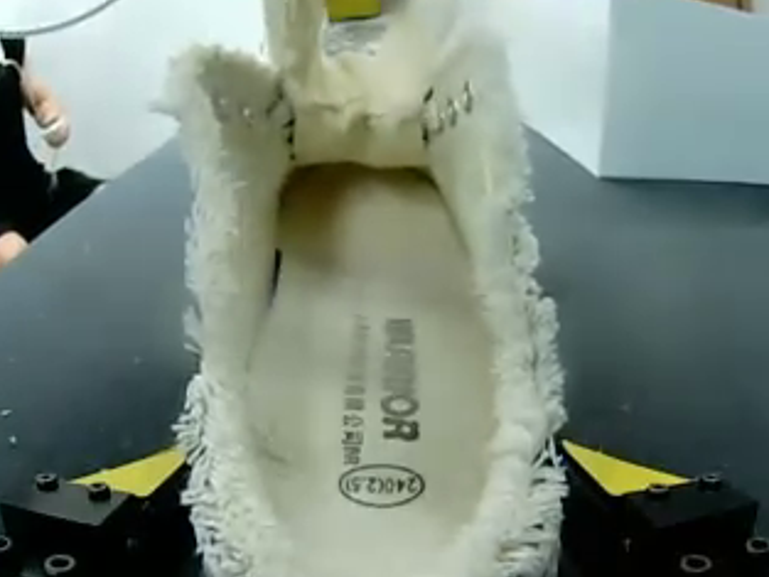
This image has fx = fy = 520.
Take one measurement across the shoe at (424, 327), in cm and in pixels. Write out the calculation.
True span ≈ 7.2 cm
Endpoints: (193, 336), (554, 323)
Apparent span = √((554 - 193)² + (336 - 323)²) = 361 px
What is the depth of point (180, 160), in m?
0.421
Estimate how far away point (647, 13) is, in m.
0.296
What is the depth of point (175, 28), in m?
1.385
